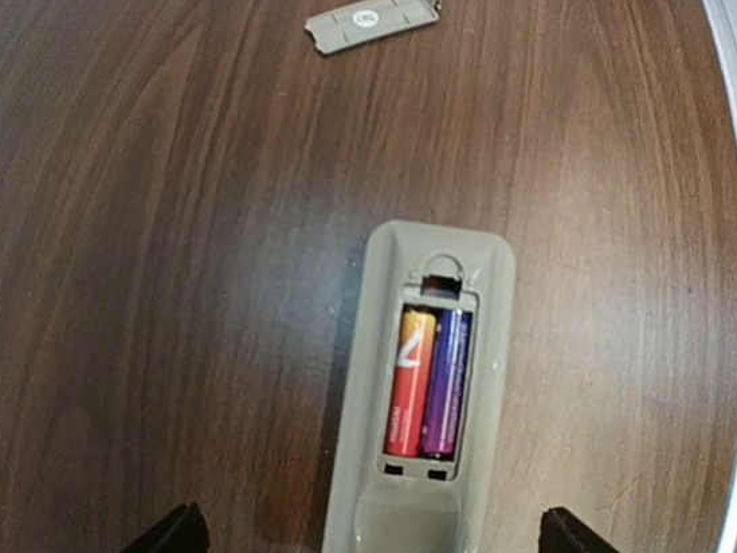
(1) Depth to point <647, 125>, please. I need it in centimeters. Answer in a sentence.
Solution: The camera sees point <647, 125> at a depth of 16.9 cm.
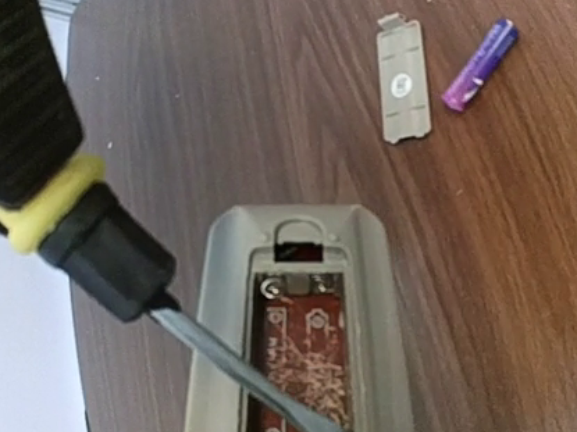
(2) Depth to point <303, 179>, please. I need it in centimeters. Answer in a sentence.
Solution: The camera sees point <303, 179> at a depth of 24.9 cm.
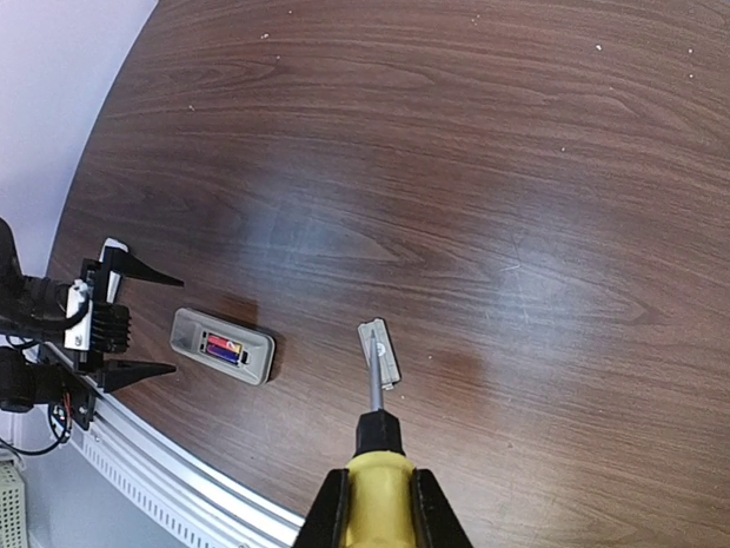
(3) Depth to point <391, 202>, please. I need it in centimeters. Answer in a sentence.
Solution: The camera sees point <391, 202> at a depth of 36.6 cm.
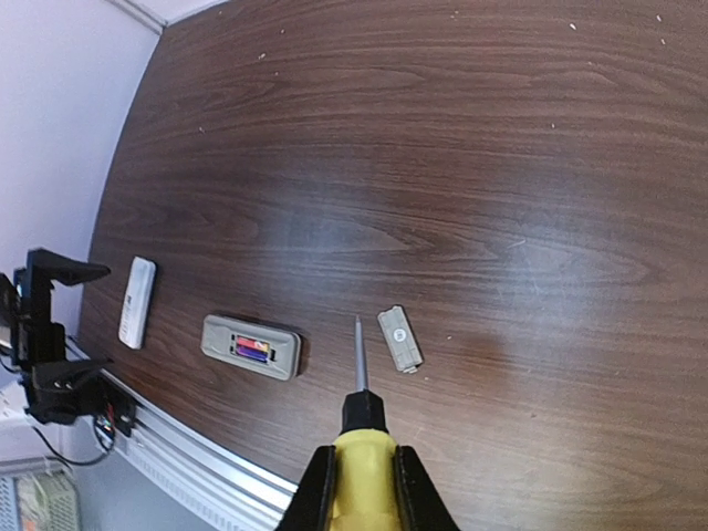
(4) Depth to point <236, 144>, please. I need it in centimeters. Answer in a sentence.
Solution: The camera sees point <236, 144> at a depth of 46.5 cm.
